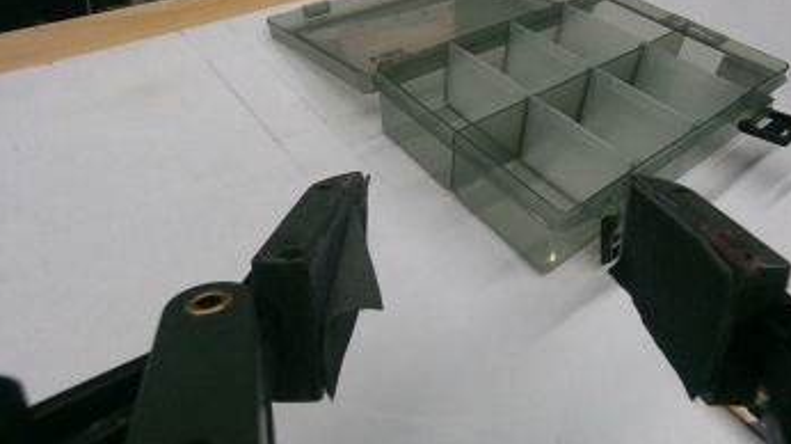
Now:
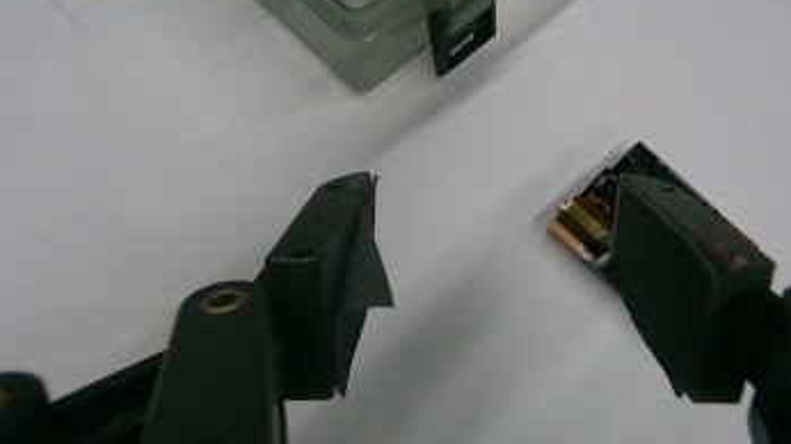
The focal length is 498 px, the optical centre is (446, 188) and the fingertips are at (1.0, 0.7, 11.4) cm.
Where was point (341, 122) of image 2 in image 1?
[529, 293]
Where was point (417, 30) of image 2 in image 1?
[590, 228]
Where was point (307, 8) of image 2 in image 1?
[513, 207]
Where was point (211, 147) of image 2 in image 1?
[433, 305]
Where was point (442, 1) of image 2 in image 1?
[615, 208]
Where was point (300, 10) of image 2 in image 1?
[504, 205]
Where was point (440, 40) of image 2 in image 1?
[609, 236]
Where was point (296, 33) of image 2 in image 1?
[492, 227]
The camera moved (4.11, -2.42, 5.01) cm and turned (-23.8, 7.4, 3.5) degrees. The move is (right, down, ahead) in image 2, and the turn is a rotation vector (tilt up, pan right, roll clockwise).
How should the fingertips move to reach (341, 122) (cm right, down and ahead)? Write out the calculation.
Same point in image 1: (529, 293)
Lens distortion: small
Corrected for the turn = (529, 293) rotated by (23.8, -7.4, -3.5) degrees = (463, 80)
Disparity in x = 463 - 341 = 122 px
Pixels from centre = 463 - 446 = 17 px
Depth = (focal length · move right - pixels from centre · move ahead) / disparity = (498 · 4.11 - 17 · 5.01) / 122 = (2046.78 - 85.17) / 122 = 1961.61 / 122 = 16.1 cm
Right of the camera = (x - centre x) · depth / focal length = (341 - 446) · 16.1 / 498 = -3.4 cm
Down from the camera = (y - centre y) · depth / focal length = (122 - 188) · 16.1 / 498 = -2.1 cm
Offset = (right, down, depth) - fingertips = (-3.4, -2.1, 16.1) - (1.0, 0.7, 11.4) = (-4.4, -2.8, 4.7) cm
Is that point where the fingertips would close? no
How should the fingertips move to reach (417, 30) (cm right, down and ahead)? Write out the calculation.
Same point in image 1: (590, 228)
Lens distortion: small
Corrected for the turn = (590, 228) rotated by (23.8, -7.4, -3.5) degrees = (524, 9)
Disparity in x = 524 - 417 = 107 px
Pixels from centre = 524 - 446 = 78 px
Depth = (focal length · move right - pixels from centre · move ahead) / disparity = (498 · 4.11 - 78 · 5.01) / 107 = (2046.78 - 390.78) / 107 = 1656 / 107 = 15.5 cm
Right of the camera = (x - centre x) · depth / focal length = (417 - 446) · 15.5 / 498 = -0.9 cm
Down from the camera = (y - centre y) · depth / focal length = (30 - 188) · 15.5 / 498 = -4.9 cm
Offset = (right, down, depth) - fingertips = (-0.9, -4.9, 15.5) - (1.0, 0.7, 11.4) = (-1.9, -5.6, 4.1) cm
Is that point where the fingertips would close? no
